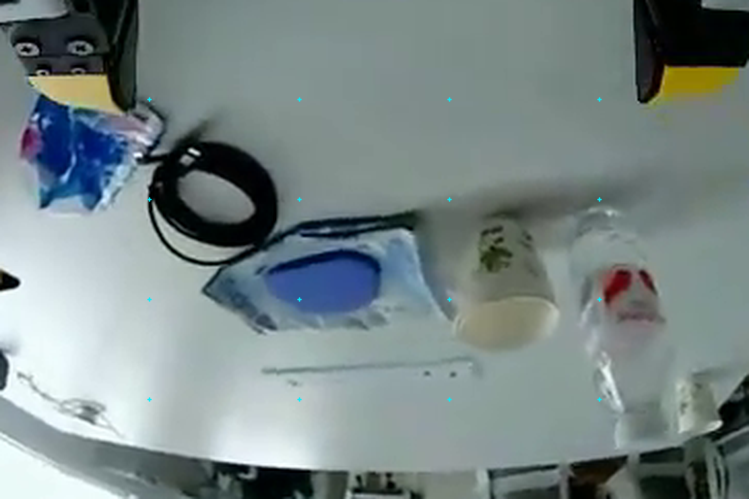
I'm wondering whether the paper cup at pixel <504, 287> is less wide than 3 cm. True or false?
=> False
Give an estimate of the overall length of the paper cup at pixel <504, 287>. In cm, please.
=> 9.0 cm
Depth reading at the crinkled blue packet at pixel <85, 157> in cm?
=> 25.7 cm
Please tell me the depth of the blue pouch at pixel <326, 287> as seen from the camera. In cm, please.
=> 39.0 cm
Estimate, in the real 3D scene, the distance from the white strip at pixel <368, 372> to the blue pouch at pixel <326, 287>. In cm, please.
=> 20.5 cm
